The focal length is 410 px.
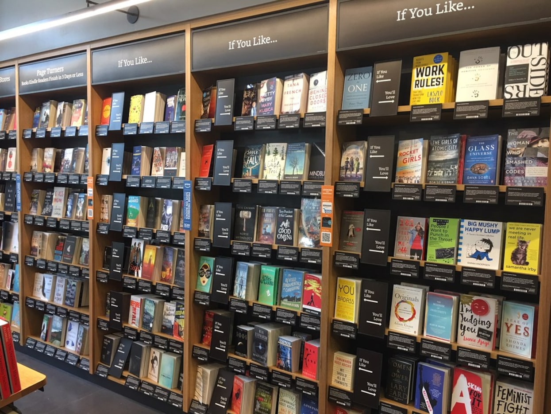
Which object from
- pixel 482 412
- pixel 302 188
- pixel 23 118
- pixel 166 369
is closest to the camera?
pixel 482 412

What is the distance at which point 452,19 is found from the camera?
7.11 ft

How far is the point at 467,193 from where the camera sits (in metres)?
2.20

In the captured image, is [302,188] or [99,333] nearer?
[302,188]

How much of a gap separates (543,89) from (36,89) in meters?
4.26

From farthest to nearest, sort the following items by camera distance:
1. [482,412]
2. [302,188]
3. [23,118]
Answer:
[23,118]
[302,188]
[482,412]

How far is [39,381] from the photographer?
7.18ft

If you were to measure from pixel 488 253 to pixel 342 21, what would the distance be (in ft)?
5.11

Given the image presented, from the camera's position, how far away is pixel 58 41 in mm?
4316

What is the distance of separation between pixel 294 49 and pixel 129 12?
6.27 ft

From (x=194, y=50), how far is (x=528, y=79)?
85.1 inches

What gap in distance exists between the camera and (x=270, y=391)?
2932 mm

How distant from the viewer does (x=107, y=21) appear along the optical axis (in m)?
3.90

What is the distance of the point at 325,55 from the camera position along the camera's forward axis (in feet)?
8.60

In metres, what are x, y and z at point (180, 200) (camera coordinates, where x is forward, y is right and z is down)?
(3.57, -0.82, -0.06)

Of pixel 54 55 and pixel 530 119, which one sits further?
pixel 54 55

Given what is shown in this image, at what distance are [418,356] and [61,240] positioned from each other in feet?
11.4

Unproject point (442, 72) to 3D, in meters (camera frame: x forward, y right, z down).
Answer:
(2.32, 0.93, -0.75)

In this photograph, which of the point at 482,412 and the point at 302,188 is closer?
the point at 482,412

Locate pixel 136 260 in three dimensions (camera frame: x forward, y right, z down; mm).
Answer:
(3594, -1208, 466)

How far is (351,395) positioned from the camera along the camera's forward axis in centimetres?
255

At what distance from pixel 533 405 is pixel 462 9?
6.66ft

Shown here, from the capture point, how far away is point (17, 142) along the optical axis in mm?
4277
